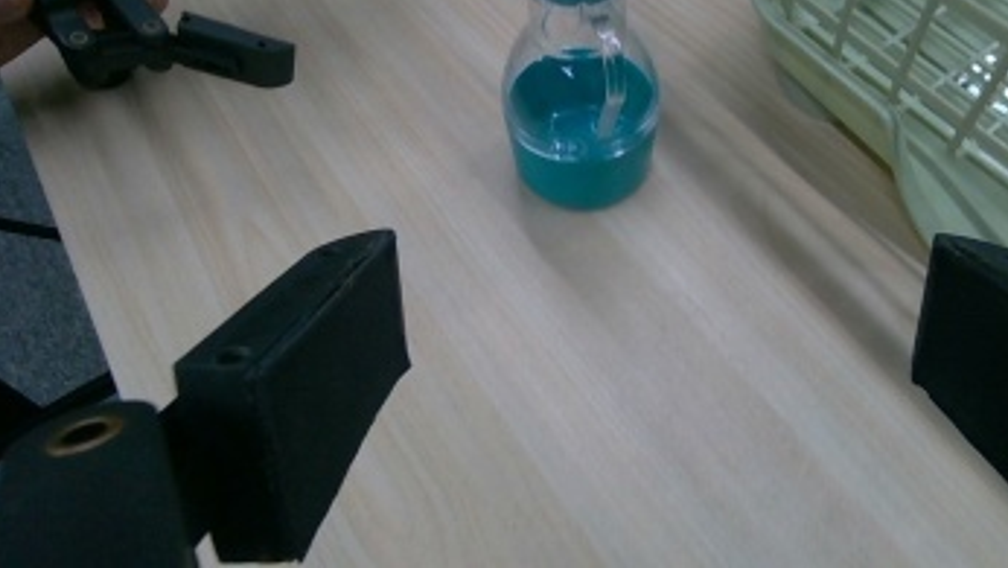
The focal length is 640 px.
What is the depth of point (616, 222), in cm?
27.6
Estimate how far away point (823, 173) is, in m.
0.290
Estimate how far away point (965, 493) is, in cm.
21.8
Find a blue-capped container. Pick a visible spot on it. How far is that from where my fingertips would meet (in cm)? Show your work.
Where the fingertips would meet: pixel (649, 255), depth ~ 11.2 cm
Blue-capped container: pixel (581, 91), depth ~ 23.0 cm
Ahead = object depth - fingertip depth = 23.0 - 11.2 = 11.8 cm
Right of the fingertips ~ -1.5 cm
Down from the fingertips ~ -5.2 cm
Total distance = sqrt(ahead**2 + right**2 + down**2) = sqrt(11.8**2 + (-1.5)**2 + (-5.2)**2) = 13.0 cm
